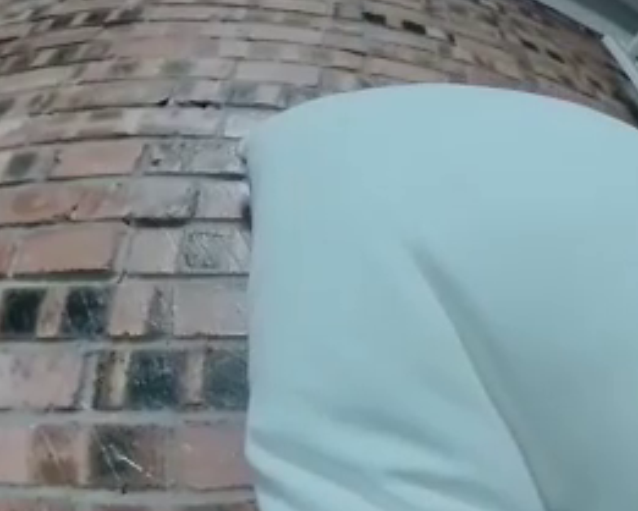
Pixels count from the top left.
farther from lens, the point at (160, 355) or the point at (465, 64):
the point at (465, 64)
farther object (the point at (226, 91) | the point at (118, 191)):
the point at (226, 91)
the point at (238, 399) depth:
291mm
estimated depth of the point at (524, 69):
686mm
the point at (103, 370) z distance from camera:
300mm
the point at (524, 69) distance from the point at (465, 64):
160mm
